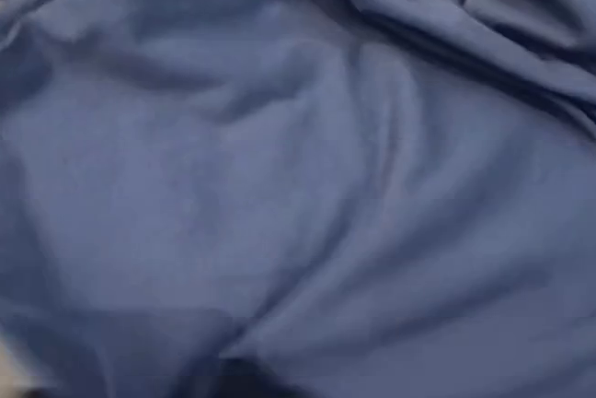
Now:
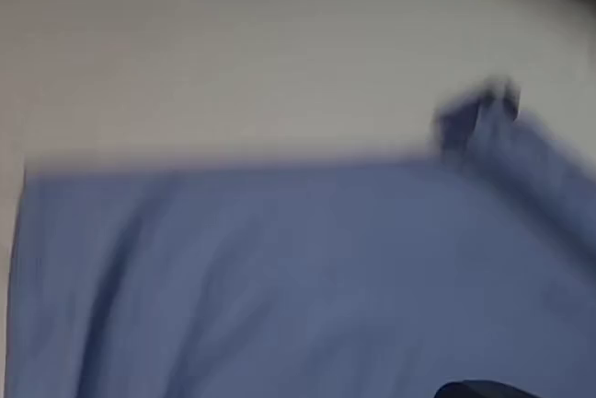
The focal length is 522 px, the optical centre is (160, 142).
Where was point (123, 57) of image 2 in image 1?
out of view
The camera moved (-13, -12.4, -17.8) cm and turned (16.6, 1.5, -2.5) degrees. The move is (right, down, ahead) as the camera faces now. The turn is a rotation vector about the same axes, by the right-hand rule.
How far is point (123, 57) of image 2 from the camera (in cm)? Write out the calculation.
In image 1: out of view, so can't triangulate
Depth ≈ 73.3 cm
